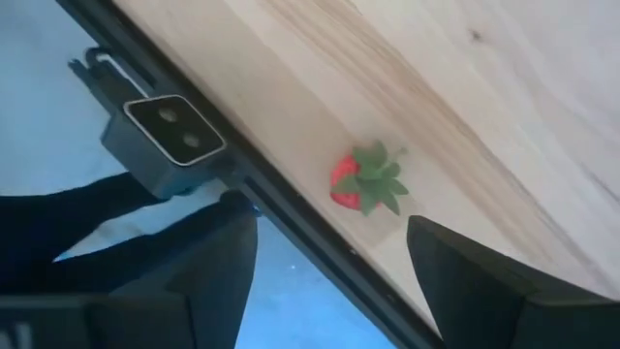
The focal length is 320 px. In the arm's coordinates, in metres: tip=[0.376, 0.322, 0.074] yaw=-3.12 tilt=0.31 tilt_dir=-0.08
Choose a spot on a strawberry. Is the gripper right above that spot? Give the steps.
Strawberry: at (366, 185)
Where the gripper would land: (358, 187)
Gap right in the picture ≈ 0.004 m
Gap up in the picture ≈ 0.001 m
Picture right, in the arm's axes = (cos(yaw), sin(yaw)) = (cos(-3.12), sin(-3.12)) = (-1.000, -0.022)
Picture up, in the arm's axes = (-sin(yaw), cos(yaw)) = (0.022, -1.000)
Move = gap right × picture right + gap up × picture up = 0.004 × (-1.000, -0.022) + 0.001 × (0.022, -1.000) = (-0.004, -0.001) m
Target = tip + move = (0.376, 0.322) + (-0.004, -0.001) = (0.372, 0.321) m
Distance to move = √((-0.004)² + (-0.001)²) = 0.004 m
Lined up (within 0.02 m)? 0.004 < 0.02, so yes
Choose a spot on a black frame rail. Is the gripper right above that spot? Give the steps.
Black frame rail: at (158, 77)
Where the gripper would land: (358, 187)
Gap right in the picture ≈ -0.126 m
Gap up in the picture ≈ 0.048 m
Picture right, in the arm's axes = (cos(yaw), sin(yaw)) = (cos(-3.12), sin(-3.12)) = (-1.000, -0.022)
Picture up, in the arm's axes = (-sin(yaw), cos(yaw)) = (0.022, -1.000)
Move = gap right × picture right + gap up × picture up = -0.126 × (-1.000, -0.022) + 0.048 × (0.022, -1.000) = (0.127, -0.045) m
Target = tip + move = (0.376, 0.322) + (0.127, -0.045) = (0.503, 0.277) m
Distance to move = √(0.127² + (-0.045)²) = 0.135 m
Lined up (within 0.02 m)? 0.135 ≥ 0.02, so no
